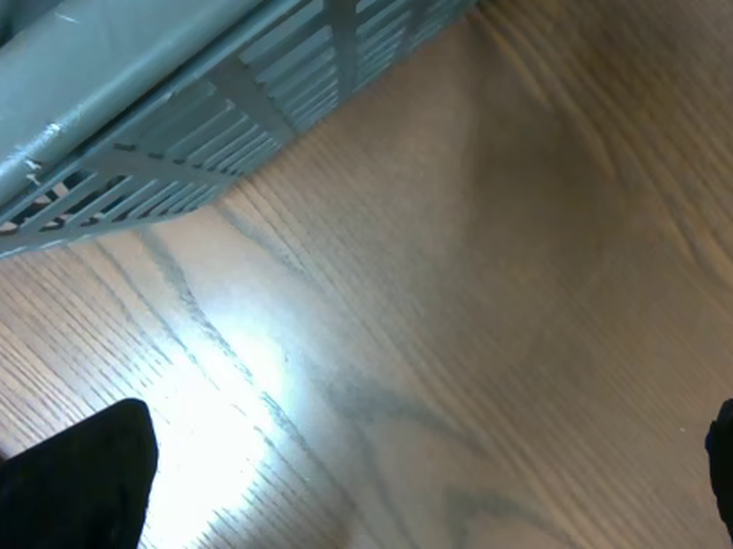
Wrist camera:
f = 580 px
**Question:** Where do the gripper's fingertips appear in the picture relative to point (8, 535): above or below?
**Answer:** above

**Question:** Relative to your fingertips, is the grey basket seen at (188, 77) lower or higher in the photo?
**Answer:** higher

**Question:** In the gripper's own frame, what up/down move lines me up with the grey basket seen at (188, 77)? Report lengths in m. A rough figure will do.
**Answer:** up 0.05m

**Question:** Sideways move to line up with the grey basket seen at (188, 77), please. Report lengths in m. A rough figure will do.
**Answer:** left 0.05m

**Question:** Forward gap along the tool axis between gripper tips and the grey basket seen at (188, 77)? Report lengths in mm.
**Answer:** 56mm

